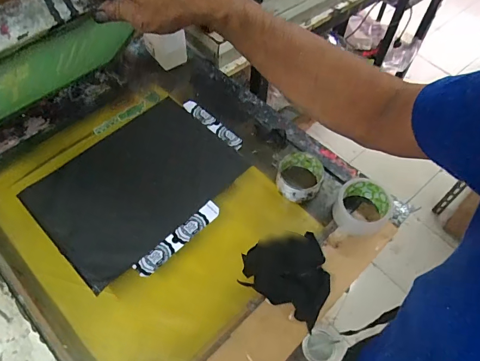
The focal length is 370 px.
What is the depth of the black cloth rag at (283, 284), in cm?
58.9
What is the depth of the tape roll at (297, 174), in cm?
66.9
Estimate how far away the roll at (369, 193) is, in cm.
63.3
